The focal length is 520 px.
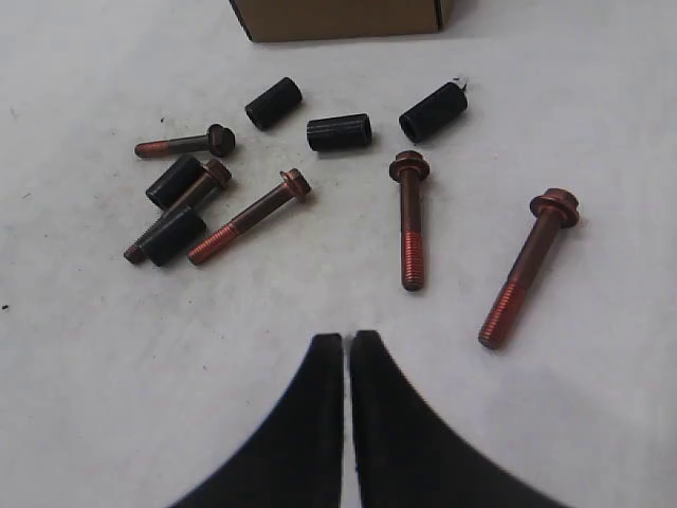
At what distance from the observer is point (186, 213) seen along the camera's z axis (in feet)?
0.90

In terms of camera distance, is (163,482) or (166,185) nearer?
(163,482)

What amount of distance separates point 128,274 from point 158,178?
5.7 centimetres

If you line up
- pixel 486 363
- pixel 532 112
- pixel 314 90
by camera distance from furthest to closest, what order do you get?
pixel 314 90
pixel 532 112
pixel 486 363

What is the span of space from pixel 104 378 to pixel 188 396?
0.05 metres

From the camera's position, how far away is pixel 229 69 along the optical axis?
1.229 ft

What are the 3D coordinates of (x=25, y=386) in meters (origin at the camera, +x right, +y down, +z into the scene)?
(-0.153, 0.075, 0.254)

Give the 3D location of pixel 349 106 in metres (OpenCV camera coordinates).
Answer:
(0.004, -0.075, 0.312)

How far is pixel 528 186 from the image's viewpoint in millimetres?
241

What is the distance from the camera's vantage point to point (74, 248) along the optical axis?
0.30m

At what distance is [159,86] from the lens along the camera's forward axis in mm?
388

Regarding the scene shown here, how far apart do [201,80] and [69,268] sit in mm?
160

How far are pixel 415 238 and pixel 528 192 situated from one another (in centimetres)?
5.7

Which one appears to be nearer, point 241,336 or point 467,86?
point 241,336

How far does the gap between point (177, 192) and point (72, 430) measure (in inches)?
5.01

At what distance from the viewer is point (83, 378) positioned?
247mm

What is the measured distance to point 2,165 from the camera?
381 mm

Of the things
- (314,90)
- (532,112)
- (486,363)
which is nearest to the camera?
(486,363)

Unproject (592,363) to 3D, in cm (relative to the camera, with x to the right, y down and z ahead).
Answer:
(8.9, 4.7, 18.8)

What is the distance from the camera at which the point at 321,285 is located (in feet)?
0.79

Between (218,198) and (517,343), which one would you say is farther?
(218,198)

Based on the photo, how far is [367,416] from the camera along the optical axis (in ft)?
0.29

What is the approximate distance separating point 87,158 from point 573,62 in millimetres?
309
